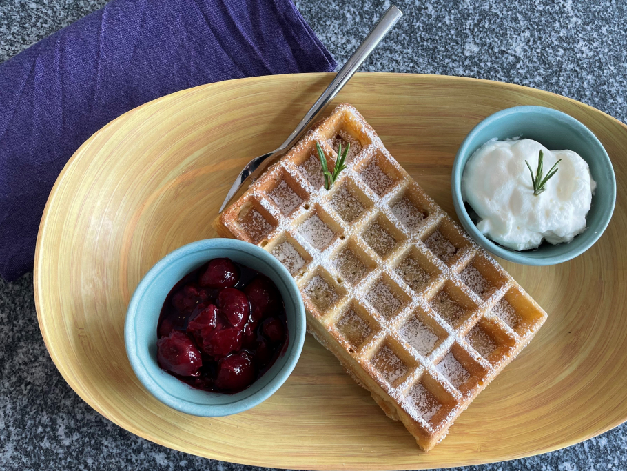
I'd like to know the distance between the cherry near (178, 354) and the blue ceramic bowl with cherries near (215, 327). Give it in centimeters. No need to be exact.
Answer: around 2 centimeters
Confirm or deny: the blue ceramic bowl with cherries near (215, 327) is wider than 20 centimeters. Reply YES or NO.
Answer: NO
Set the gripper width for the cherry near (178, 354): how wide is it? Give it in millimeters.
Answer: around 20 millimeters
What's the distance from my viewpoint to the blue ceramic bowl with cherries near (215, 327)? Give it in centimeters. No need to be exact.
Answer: around 32 centimeters
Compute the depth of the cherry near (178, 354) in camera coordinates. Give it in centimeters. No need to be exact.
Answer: around 32 centimeters
